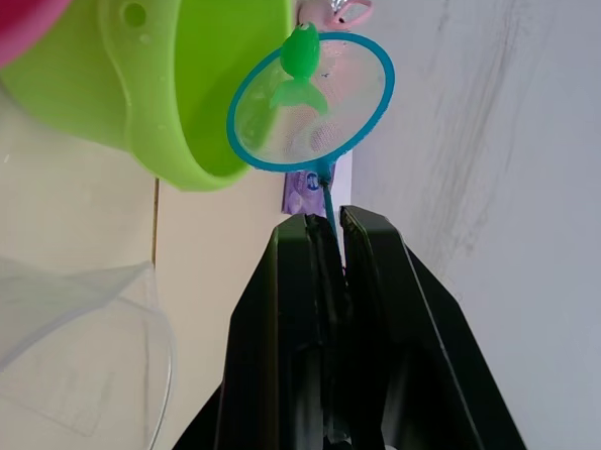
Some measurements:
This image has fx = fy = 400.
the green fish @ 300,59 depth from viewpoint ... 162 millimeters
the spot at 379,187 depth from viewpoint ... 674 millimeters
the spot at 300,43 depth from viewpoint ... 160 millimeters
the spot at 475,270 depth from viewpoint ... 667 millimeters
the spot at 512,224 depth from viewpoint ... 626 millimeters
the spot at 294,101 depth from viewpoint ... 166 millimeters
